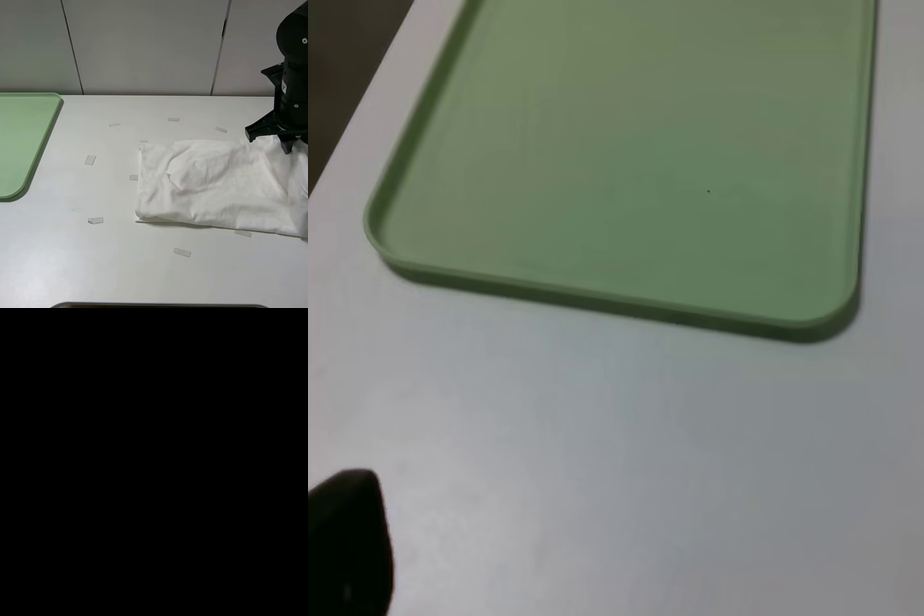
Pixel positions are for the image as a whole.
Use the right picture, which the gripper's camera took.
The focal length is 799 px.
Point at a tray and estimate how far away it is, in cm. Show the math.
Pixel: (649, 159)
Edges: (400, 142), (865, 172)
Size in the image = sqrt((865 - 400)**2 + (172 - 142)**2) = 466 px
Actual size ~ 26.1 cm
Distance = focal length * actual size / size in the image = 799 * 26.1 / 466 = 44.8 cm
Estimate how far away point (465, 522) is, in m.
0.346
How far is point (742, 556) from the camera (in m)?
0.340
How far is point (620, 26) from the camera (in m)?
0.510
